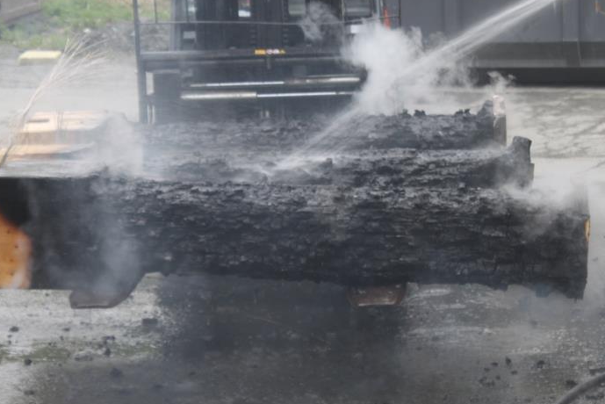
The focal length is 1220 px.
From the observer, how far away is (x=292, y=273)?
6.10 meters

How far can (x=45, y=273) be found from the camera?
5.90 meters

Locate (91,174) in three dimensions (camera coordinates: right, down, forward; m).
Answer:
(-1.02, -0.13, 5.86)

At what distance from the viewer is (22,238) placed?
5.81 m

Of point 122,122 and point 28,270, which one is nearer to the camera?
point 28,270

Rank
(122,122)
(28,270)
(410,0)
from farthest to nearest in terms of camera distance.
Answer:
(410,0), (122,122), (28,270)

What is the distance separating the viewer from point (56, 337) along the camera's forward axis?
6.59m

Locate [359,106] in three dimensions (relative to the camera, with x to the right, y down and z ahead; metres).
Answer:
(0.38, -0.63, 8.04)

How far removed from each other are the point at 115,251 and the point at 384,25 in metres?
3.20

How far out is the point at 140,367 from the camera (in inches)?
242

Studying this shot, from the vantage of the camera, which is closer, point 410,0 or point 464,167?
point 464,167

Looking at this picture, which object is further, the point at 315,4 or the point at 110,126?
the point at 315,4

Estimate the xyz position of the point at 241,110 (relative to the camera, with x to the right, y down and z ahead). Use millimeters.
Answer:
(-400, -605, 8027)

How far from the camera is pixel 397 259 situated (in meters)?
5.97

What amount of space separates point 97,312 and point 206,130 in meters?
1.28

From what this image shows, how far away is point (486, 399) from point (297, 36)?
3.41 meters

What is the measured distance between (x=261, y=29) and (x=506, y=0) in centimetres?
618

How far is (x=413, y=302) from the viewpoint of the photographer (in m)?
7.14

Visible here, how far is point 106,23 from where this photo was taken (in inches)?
687

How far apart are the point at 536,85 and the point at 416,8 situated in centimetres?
163

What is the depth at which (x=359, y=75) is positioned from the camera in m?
7.97

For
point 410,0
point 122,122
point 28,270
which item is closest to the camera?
point 28,270

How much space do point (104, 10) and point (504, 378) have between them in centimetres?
1352
